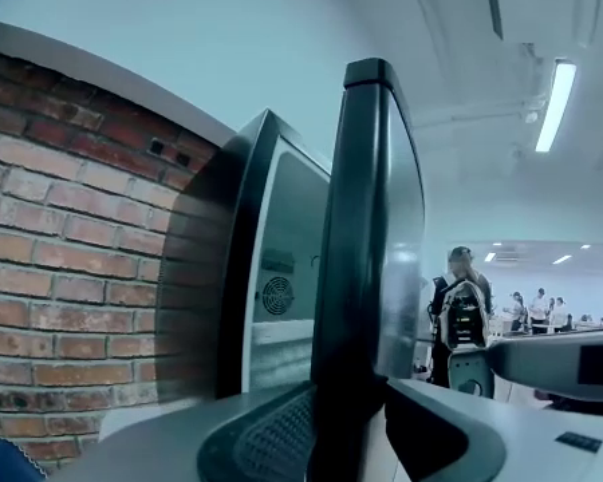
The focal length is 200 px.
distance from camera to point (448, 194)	2.69 m
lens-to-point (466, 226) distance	2.40 m
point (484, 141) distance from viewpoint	1.75 m
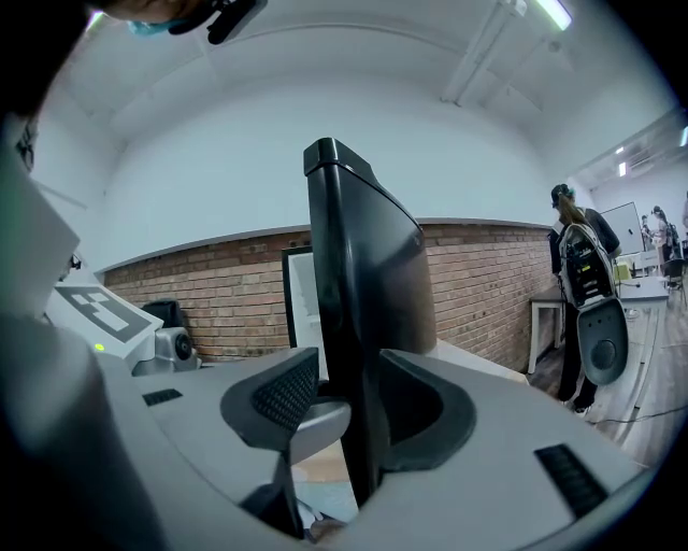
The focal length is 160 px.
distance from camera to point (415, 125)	0.93 m
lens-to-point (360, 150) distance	0.86 m
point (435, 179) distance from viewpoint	0.88 m
